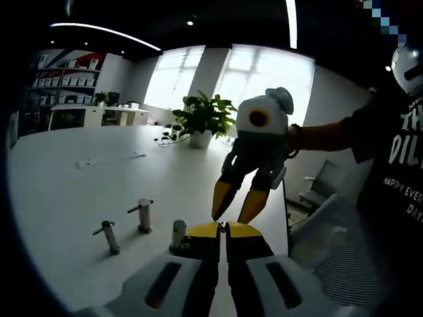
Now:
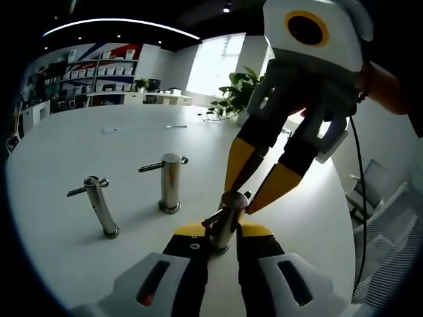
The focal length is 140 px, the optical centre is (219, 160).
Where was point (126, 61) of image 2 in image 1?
[89, 71]
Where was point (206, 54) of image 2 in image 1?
[165, 66]
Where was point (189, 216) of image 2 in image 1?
[158, 233]
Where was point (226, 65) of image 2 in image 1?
[183, 78]
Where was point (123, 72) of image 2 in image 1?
[85, 83]
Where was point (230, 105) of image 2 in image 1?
[183, 129]
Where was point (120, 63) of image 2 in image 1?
[83, 73]
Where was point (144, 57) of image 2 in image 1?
[106, 67]
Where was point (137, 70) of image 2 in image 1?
[98, 82]
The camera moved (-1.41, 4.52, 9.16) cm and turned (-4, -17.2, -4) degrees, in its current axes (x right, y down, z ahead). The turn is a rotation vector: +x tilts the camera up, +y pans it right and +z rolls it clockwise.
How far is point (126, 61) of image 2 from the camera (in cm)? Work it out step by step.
Match in image 1: (89, 71)
Lens distortion: too large to triangulate
Depth ≈ 313.6 cm
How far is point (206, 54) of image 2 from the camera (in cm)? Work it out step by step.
Match in image 1: (165, 66)
Lens distortion: too large to triangulate
Depth ≈ 337.0 cm
